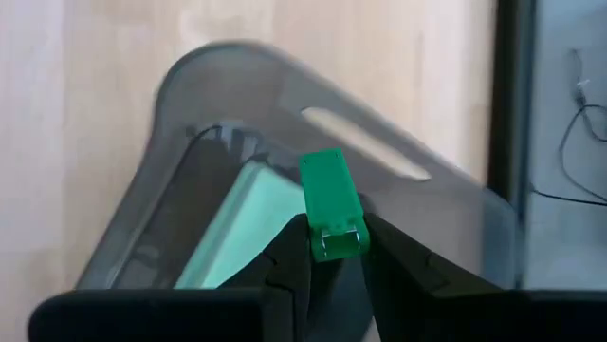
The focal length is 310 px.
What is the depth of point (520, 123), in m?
0.21
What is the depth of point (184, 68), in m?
0.15
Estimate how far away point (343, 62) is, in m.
0.18
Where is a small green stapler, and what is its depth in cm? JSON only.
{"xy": [331, 199], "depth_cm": 9.8}
